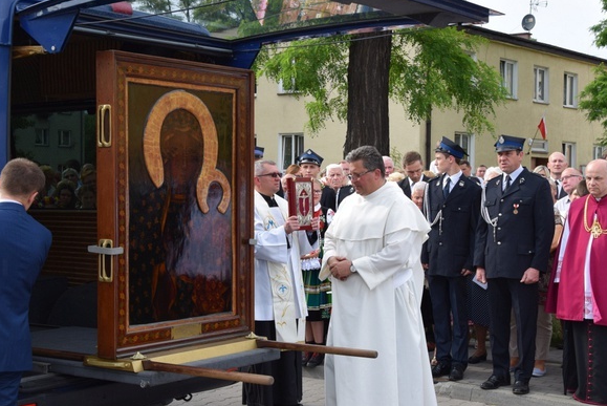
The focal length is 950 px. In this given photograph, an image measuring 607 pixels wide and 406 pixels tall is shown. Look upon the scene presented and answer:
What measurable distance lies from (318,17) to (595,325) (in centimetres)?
372

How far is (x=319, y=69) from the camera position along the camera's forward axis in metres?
20.8

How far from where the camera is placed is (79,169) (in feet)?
25.0

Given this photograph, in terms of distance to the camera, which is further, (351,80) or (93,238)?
(351,80)

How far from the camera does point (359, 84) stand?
16936 mm

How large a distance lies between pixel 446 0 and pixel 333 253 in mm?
2089

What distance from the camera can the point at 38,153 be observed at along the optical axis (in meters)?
7.56

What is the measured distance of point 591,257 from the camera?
7900 millimetres

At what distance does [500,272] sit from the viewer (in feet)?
27.7

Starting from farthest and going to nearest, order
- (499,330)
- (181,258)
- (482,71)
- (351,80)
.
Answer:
1. (482,71)
2. (351,80)
3. (499,330)
4. (181,258)

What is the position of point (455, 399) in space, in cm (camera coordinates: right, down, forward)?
(138, 177, 860)

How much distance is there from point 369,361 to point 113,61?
2.64m

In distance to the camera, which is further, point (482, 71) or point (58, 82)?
point (482, 71)

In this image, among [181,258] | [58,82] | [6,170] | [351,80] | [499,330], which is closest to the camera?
[6,170]

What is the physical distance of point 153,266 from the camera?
18.8ft

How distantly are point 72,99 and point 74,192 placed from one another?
0.81 meters

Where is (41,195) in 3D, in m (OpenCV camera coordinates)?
(-2.13, -0.06, 7.78)

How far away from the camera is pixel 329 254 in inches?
268

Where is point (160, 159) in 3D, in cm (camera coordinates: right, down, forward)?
(-86, -26, 576)

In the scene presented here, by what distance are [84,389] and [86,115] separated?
102 inches

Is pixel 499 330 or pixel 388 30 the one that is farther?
pixel 499 330

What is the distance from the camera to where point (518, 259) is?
8382mm

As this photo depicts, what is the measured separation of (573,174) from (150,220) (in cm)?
558
